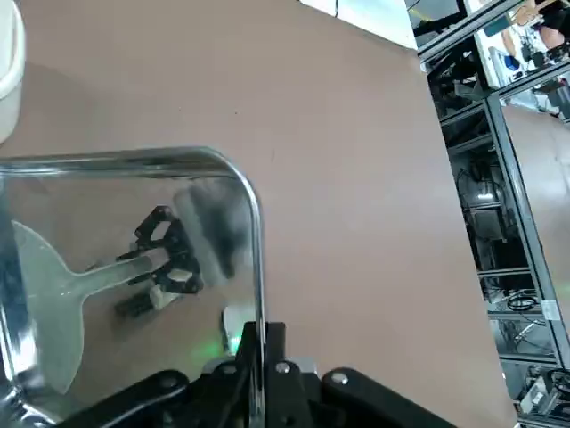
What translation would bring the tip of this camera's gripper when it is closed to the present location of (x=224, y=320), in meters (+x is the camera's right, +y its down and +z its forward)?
(-0.023, 0.000, 0.023)

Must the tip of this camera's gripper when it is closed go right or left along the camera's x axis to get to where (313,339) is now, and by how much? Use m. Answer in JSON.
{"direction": "right", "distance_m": 0.056}

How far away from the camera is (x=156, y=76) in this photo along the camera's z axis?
0.516 m

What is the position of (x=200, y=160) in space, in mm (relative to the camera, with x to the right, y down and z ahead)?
(-37, -24, 151)

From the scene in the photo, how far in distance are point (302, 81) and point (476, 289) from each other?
0.765 meters

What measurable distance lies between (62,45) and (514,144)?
169.4 centimetres

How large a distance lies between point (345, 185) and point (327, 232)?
4.90 inches

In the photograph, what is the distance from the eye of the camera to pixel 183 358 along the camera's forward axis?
0.638 ft

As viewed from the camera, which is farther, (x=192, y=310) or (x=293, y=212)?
(x=293, y=212)

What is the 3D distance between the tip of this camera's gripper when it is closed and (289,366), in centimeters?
4.9

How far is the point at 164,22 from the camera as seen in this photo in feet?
1.786

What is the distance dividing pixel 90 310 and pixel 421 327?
750 mm

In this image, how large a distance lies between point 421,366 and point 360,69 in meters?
0.721

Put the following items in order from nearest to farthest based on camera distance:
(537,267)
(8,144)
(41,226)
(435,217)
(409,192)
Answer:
(41,226), (8,144), (409,192), (435,217), (537,267)

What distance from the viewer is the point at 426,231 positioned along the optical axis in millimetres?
890

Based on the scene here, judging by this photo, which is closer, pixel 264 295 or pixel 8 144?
pixel 264 295

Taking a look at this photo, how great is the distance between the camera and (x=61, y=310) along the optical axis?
0.696 ft

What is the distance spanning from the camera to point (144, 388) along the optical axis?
3.93 inches

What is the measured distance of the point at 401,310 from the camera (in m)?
0.754

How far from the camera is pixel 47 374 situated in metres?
0.239

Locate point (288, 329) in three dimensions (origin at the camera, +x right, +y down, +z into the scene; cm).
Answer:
(0.3, 18.4, 55.6)

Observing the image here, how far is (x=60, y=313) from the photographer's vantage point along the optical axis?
0.214 meters

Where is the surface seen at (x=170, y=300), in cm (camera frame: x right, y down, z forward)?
(-6.3, 4.6, 18.8)

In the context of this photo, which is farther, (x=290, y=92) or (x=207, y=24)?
(x=290, y=92)

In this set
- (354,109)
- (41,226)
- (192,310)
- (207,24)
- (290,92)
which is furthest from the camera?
(354,109)

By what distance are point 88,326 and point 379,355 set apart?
1.969 ft

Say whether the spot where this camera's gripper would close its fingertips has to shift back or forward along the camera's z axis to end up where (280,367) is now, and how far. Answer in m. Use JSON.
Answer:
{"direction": "back", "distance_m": 0.047}
